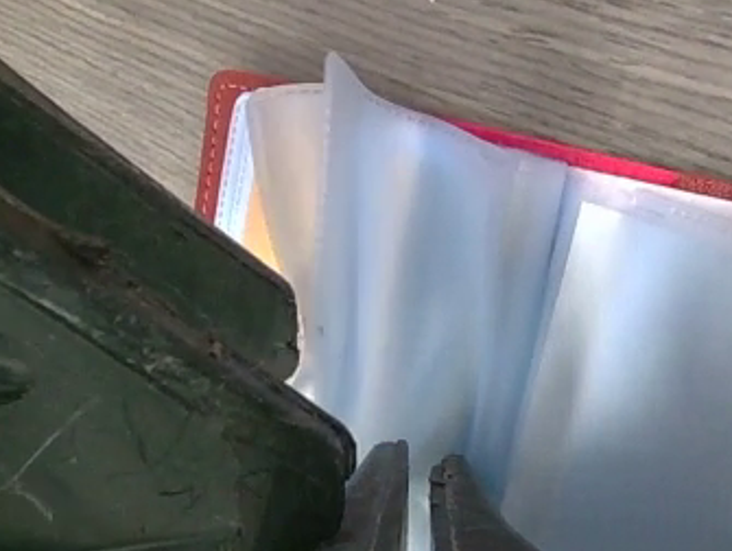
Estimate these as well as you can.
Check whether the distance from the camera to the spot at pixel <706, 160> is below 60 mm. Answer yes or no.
No.
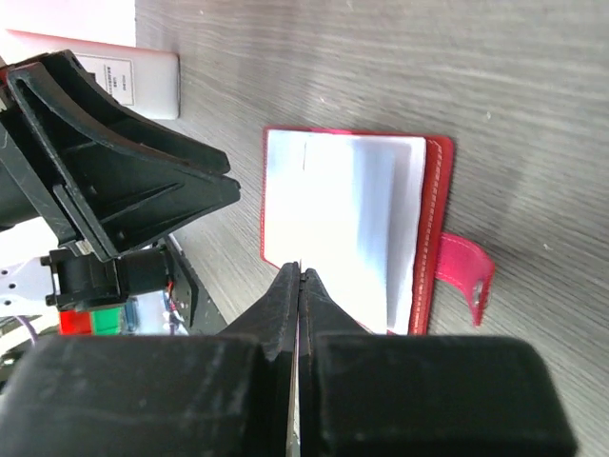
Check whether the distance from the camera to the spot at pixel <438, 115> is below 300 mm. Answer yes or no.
Yes.
